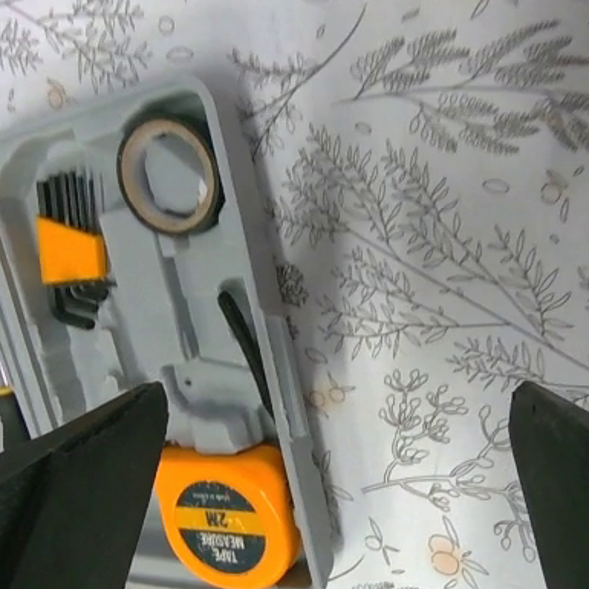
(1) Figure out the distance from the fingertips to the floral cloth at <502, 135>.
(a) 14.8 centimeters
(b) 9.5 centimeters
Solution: (b)
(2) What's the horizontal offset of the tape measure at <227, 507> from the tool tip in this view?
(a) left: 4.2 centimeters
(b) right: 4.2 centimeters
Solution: (a)
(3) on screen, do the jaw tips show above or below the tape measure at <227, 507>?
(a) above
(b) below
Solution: (a)
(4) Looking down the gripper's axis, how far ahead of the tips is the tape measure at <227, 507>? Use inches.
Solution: 0.4 inches
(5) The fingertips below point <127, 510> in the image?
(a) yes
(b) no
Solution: (b)
